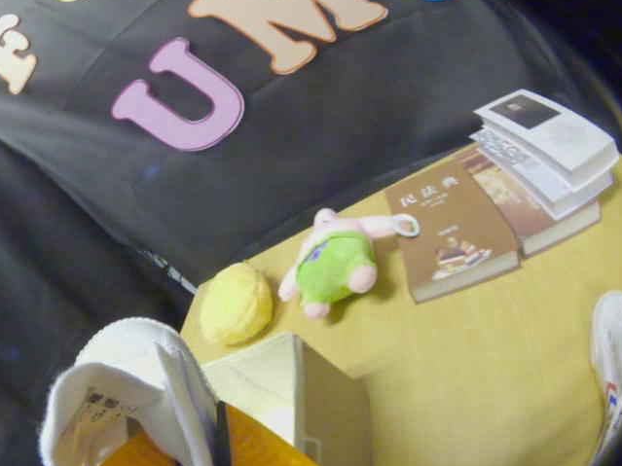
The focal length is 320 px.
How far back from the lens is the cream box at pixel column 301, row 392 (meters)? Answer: roughly 0.228m
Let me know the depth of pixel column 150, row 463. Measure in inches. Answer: roughly 2.6in
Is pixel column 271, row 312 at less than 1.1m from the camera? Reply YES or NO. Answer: YES
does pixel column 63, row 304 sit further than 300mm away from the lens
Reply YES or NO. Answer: YES
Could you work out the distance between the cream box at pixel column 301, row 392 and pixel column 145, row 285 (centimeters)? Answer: roughly 82.2cm
